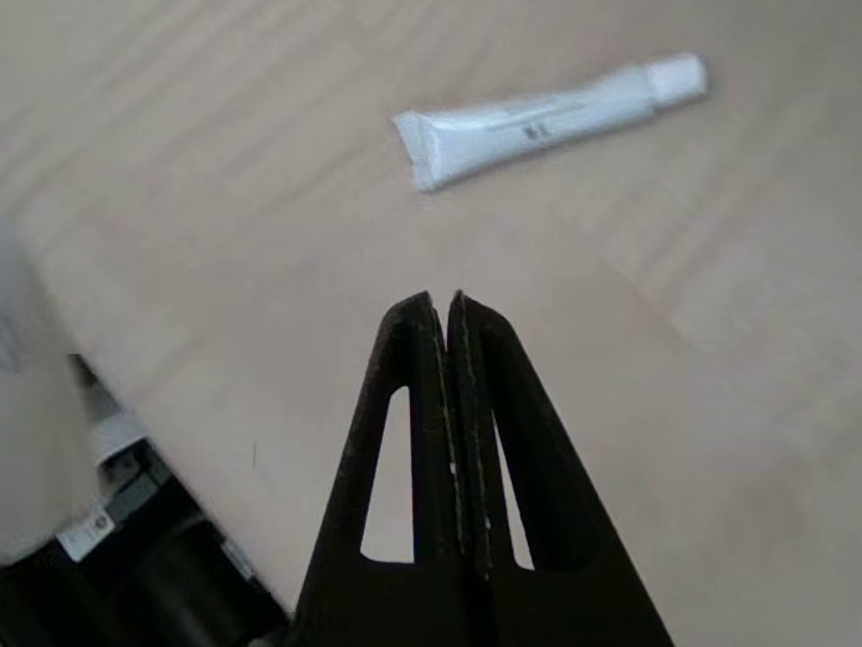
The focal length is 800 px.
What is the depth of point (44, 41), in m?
0.246
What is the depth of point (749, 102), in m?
0.190
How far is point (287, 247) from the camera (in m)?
0.217
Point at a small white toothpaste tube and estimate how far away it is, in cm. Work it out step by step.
Pixel: (461, 140)
Edges: (409, 155), (700, 58)
Apparent span = √((700 - 409)² + (155 - 58)²) = 307 px
True span ≈ 7.4 cm
Depth = focal length × true span / apparent span = 800 × 7.4 / 307 = 19.3 cm
